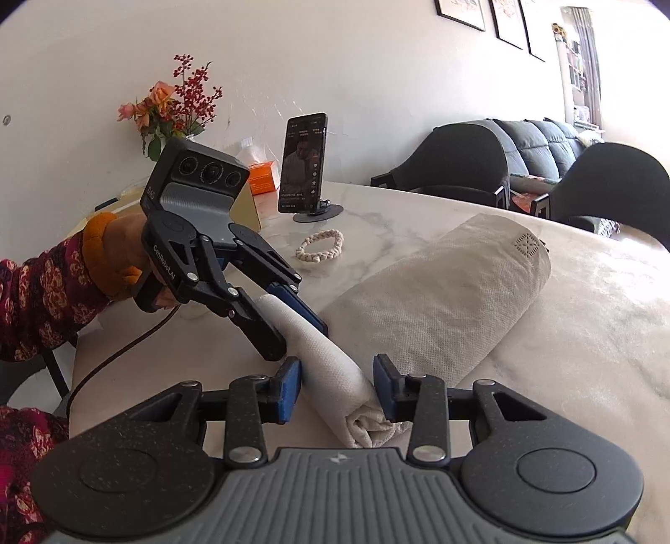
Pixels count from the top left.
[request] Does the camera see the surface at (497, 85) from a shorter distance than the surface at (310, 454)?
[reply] no
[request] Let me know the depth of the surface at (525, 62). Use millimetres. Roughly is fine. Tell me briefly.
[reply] Looks like 1722mm.
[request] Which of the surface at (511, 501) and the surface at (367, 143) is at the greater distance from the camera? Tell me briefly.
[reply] The surface at (367, 143), it's more distant.
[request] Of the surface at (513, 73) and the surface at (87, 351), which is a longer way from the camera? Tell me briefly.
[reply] The more distant is the surface at (513, 73).
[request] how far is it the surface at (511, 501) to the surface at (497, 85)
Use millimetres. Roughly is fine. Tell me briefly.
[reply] Roughly 2324mm.
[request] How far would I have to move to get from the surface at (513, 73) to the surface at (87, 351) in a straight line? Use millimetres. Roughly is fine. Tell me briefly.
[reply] The distance is about 2730mm.
